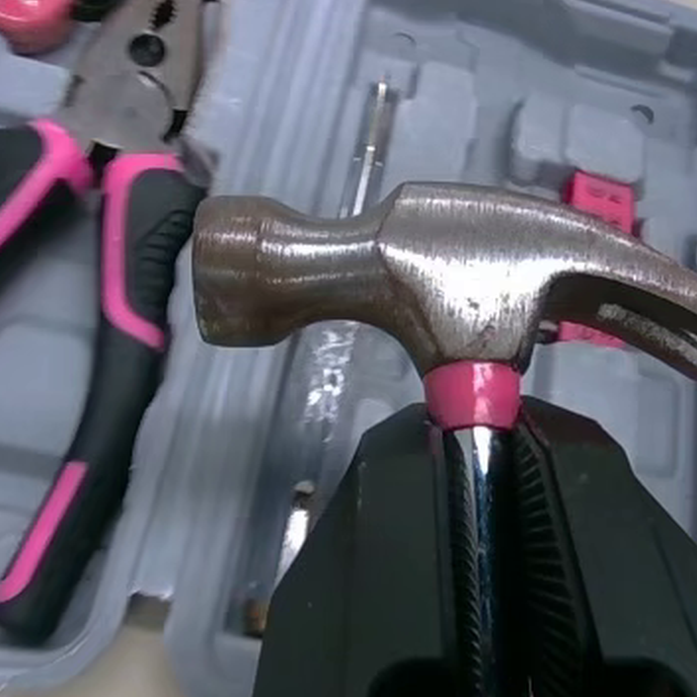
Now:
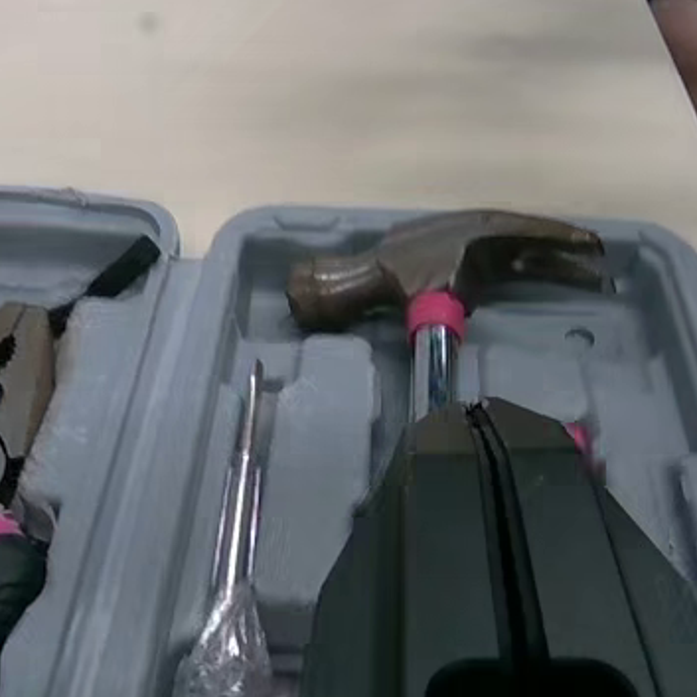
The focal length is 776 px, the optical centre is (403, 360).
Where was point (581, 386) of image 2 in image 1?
[640, 156]
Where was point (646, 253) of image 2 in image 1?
out of view
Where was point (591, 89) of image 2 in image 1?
out of view
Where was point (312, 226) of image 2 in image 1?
out of view
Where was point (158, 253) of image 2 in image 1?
out of view
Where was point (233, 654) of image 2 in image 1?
hidden
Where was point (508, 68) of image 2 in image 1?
out of view
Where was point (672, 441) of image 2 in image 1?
out of view
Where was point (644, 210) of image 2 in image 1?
out of view
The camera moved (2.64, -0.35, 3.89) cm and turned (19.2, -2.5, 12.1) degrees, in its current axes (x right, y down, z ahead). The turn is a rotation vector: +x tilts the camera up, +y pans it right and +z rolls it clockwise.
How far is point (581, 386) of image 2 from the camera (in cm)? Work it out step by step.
Same point in image 1: (640, 156)
Lens distortion: small
Corrected for the turn = (640, 156) rotated by (-19.2, 2.5, -12.1) degrees = (647, 371)
Parallax in x = 647 − 581 = 66 px
Pixels from centre = 647 − 403 = 244 px
Depth = (focal length × move right − pixels from centre × move ahead) ÷ parallax = (776 × 2.64 − 244 × 3.89) ÷ 66 = (2048.64 − 949.16) ÷ 66 = 1099.48 ÷ 66 = 16.7 cm
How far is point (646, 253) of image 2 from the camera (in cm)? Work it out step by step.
Same point in image 1: out of view, so can't triangulate
Depth ≈ 19.5 cm
